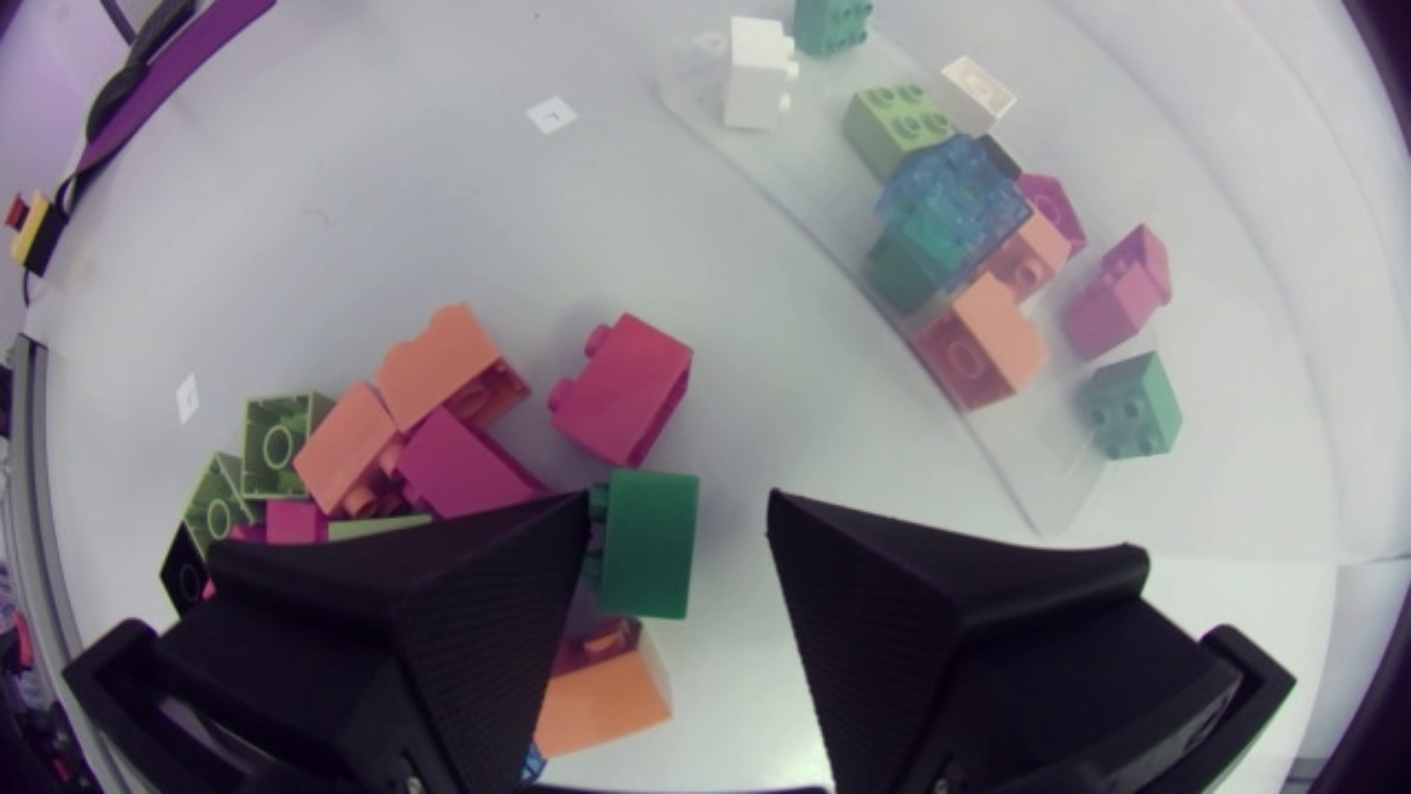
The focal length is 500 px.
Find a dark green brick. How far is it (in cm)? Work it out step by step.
Position in the image: (647, 541)
Edges: (604, 540), (692, 548)
Span in pixels = sqrt((692 - 604)^2 + (548 - 540)^2) = 88 px
Real span: about 1.9 cm
Depth = focal length * real span / span in pixels = 500 * 1.9 / 88 = 10.8 cm
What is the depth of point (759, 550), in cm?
13.1
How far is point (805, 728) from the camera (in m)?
0.115
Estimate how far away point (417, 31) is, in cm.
19.8
